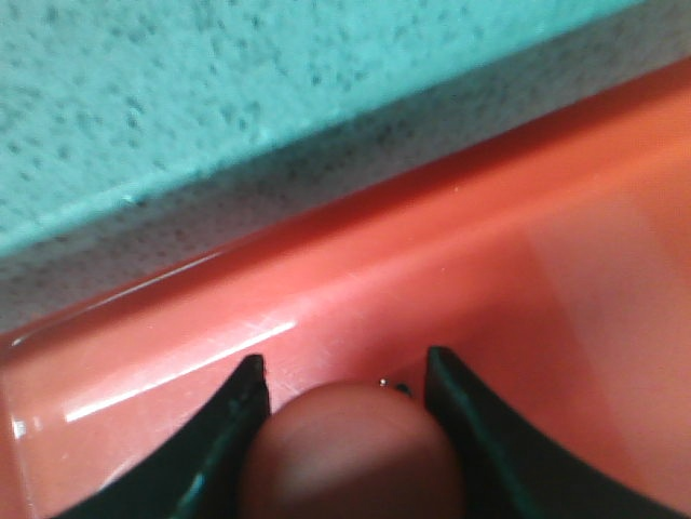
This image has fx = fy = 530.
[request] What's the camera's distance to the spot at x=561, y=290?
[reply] about 169 mm
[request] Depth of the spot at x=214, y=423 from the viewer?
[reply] about 85 mm
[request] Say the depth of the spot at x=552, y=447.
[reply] about 76 mm
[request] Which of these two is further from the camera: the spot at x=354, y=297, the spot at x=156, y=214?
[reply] the spot at x=354, y=297
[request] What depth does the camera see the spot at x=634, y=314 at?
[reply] about 166 mm
